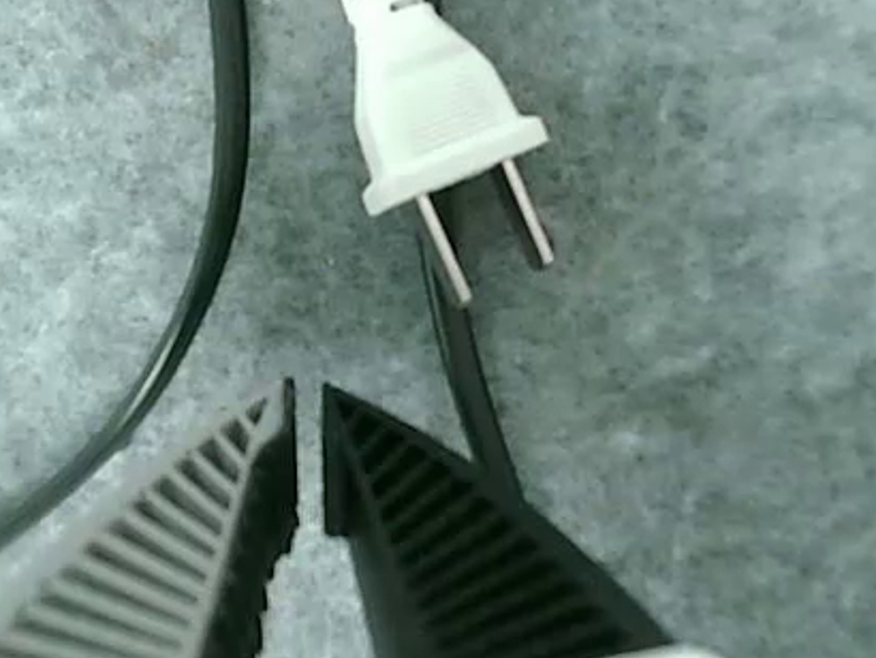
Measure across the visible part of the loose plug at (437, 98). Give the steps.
True size ≈ 1.7 cm
Edge pixels: (354, 113), (505, 87)
Size in pixels = sqrt((505 - 354)^2 + (113 - 87)^2) = 153 px
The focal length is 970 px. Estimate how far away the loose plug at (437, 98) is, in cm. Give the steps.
Depth = focal length * true size / size in pixels = 970 * 1.7 / 153 = 10.8 cm
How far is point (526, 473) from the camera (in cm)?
12.0
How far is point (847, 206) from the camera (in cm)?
11.4
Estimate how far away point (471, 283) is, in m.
0.119
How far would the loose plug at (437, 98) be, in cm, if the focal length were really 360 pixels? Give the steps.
Depth = focal length * true size / size in pixels = 360 * 1.7 / 153 = 4.0 cm
